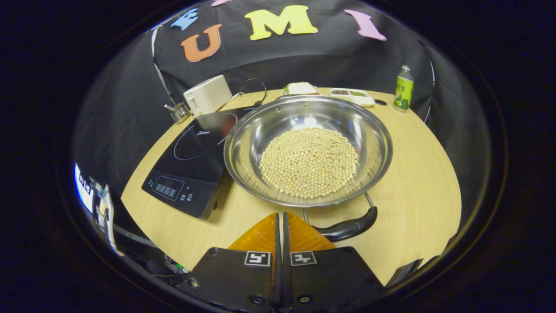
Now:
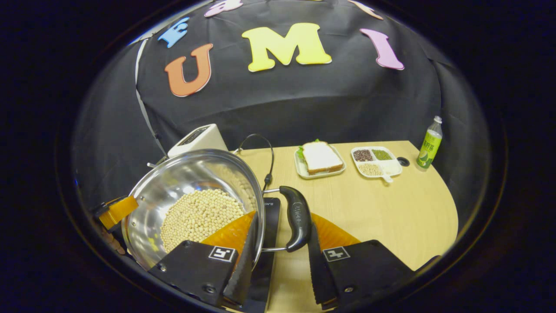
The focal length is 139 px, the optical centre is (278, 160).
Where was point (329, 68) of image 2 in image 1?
[316, 36]
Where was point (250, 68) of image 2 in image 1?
[251, 38]
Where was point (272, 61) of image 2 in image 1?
[268, 33]
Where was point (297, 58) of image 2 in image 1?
[289, 30]
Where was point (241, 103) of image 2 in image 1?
[244, 62]
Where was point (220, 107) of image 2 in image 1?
[227, 65]
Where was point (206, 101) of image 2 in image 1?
[216, 62]
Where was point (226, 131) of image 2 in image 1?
[231, 83]
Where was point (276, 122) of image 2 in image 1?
[272, 75]
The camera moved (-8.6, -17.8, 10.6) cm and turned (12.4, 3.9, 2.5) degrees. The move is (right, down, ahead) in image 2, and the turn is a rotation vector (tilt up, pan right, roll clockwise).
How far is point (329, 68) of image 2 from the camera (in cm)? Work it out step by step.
Match in image 1: (316, 36)
Lens distortion: too large to triangulate
Estimated depth ≈ 42.1 cm
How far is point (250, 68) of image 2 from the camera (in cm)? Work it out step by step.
Match in image 1: (251, 38)
Lens distortion: too large to triangulate
Estimated depth ≈ 45.9 cm
